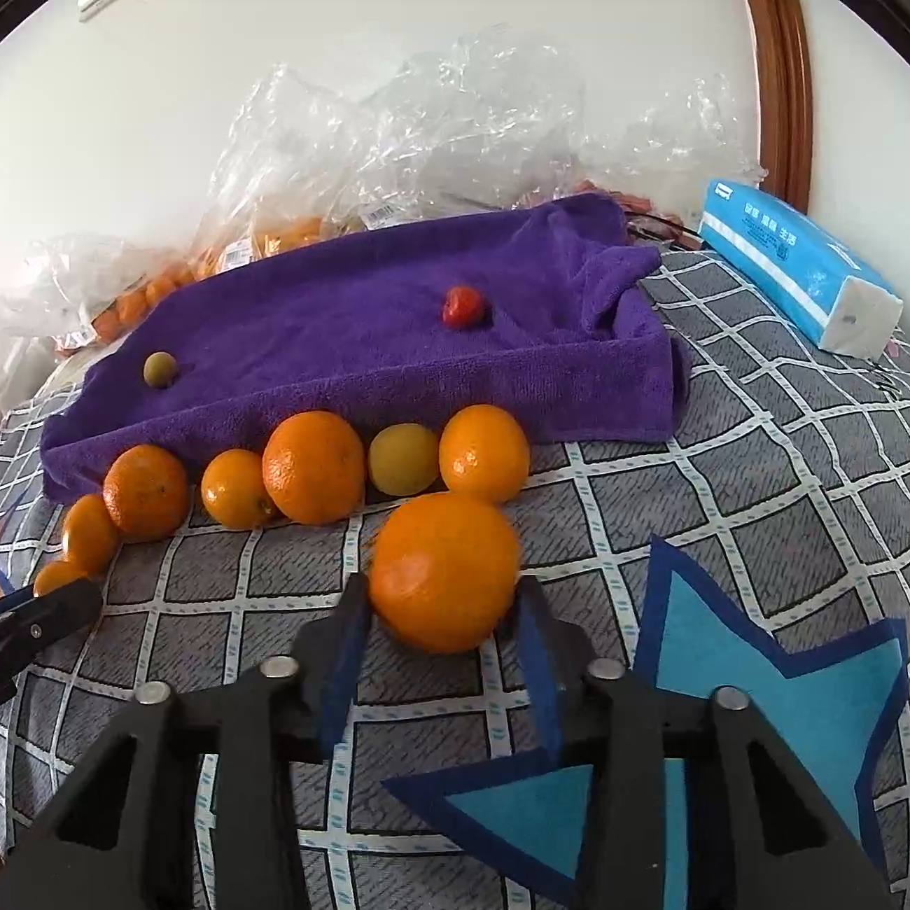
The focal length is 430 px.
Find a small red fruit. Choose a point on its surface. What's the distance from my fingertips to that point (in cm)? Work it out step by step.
Where the fingertips would meet: at (448, 595), depth ≈ 12.9 cm
Small red fruit: at (463, 308), depth ≈ 21.1 cm
Ahead = object depth - fingertip depth = 21.1 - 12.9 = 8.2 cm
Right of the fingertips ≈ 0.9 cm
Down from the fingertips ≈ -12.3 cm
Straight-line distance = sqrt(ahead^2 + right^2 + down^2) = sqrt(8.2^2 + 0.9^2 + (-12.3)^2) = 14.8 cm
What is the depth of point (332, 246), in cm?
28.9
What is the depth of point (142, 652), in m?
0.124
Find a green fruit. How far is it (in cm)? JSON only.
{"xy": [405, 450], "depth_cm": 15.0}
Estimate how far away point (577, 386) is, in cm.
14.7
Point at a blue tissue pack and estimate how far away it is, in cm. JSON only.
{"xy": [755, 235], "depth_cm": 19.9}
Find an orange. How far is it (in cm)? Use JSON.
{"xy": [444, 570], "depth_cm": 9.7}
